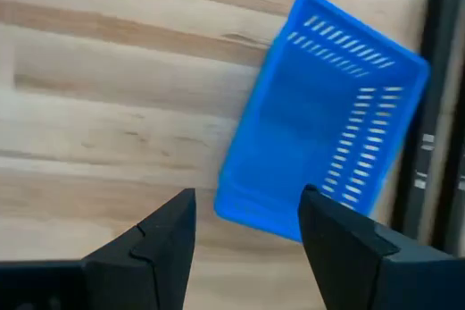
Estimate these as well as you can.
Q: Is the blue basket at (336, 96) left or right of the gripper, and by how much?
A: 9.2 cm to the right
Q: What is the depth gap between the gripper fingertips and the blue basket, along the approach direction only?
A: 17.1 cm
